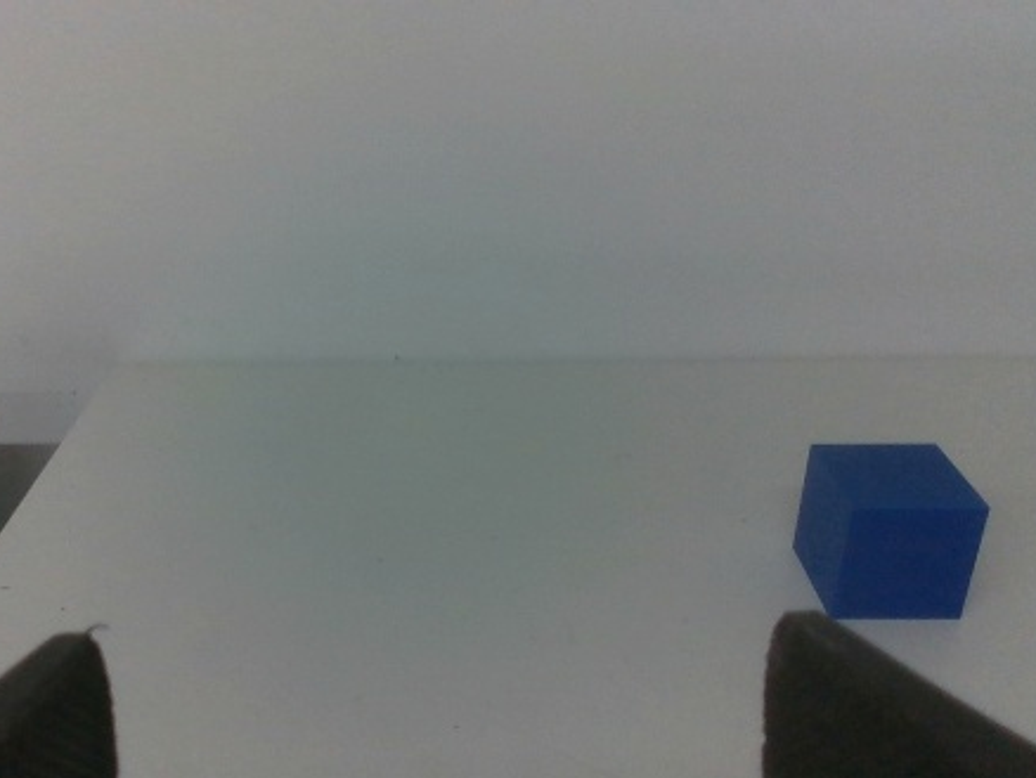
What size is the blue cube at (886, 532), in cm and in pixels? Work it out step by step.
Physical size ≈ 6.9 cm
Endpoints: (795, 532), (982, 532)
Size in pixels = 982 - 795 = 187 px
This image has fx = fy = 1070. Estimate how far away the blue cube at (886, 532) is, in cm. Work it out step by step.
Depth = focal length × physical size / size in pixels = 1070 × 6.9 / 187 = 39.5 cm
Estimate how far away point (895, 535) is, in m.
0.395
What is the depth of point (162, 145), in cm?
59.2
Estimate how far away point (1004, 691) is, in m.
0.379
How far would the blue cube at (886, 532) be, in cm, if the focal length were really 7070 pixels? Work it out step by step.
Depth = focal length × physical size / size in pixels = 7070 × 6.9 / 187 = 260.9 cm
